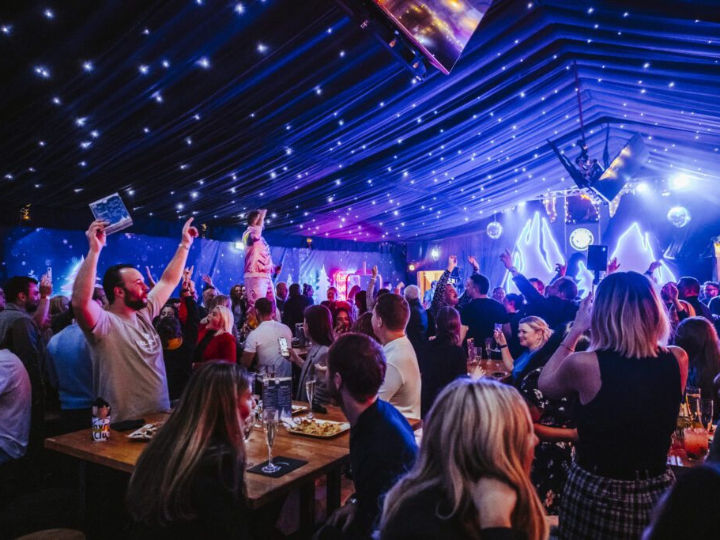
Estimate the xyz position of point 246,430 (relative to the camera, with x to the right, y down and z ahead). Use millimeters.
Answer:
(-509, 722, 2240)

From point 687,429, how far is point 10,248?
26.0 ft

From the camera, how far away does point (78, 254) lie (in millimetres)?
7684

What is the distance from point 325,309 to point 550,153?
6.87 meters

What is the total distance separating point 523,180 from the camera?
412 inches

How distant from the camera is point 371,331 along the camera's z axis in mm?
3768

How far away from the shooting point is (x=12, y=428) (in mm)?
3096

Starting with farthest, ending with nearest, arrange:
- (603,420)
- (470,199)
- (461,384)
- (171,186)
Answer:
(470,199), (171,186), (603,420), (461,384)

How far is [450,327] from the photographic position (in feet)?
12.1

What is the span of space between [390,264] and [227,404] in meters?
13.2

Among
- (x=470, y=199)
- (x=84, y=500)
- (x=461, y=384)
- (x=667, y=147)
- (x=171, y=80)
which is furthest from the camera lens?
(x=470, y=199)

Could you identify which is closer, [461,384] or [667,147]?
[461,384]

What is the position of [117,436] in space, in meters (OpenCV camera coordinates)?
(-1.21, 0.83, 2.47)

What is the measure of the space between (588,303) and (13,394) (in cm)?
338

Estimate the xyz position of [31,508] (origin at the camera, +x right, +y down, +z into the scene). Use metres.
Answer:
(-1.58, 1.15, 2.38)

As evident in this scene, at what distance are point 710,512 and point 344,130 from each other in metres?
5.64

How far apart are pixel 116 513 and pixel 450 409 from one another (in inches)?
87.3

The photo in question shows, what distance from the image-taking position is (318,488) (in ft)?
13.9

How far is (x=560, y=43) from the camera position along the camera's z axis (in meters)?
5.21

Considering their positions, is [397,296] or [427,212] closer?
[397,296]

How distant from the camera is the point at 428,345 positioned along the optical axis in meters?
3.76

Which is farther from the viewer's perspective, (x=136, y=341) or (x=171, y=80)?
(x=171, y=80)

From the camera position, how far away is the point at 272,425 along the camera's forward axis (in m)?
2.08
